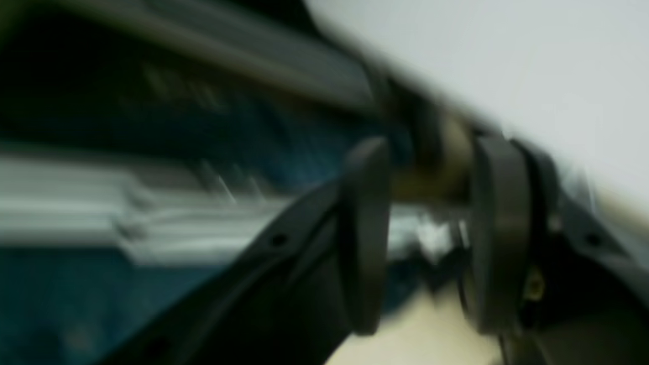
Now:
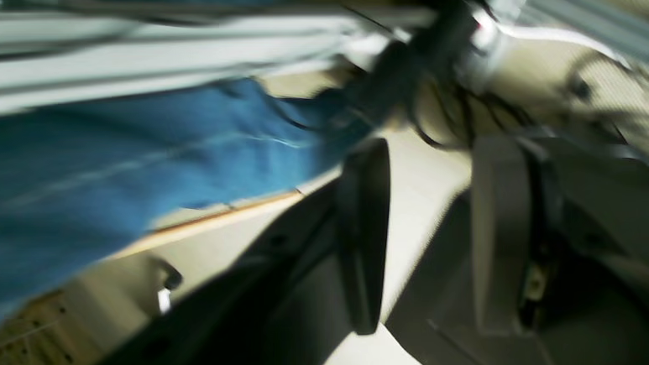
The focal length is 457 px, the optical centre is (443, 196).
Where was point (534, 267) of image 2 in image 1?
on the gripper
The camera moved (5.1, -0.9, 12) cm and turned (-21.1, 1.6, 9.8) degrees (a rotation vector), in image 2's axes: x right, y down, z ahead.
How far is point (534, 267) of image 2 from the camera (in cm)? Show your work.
In image 1: it moves with the camera, so can't triangulate
Depth ~ 8.9 cm
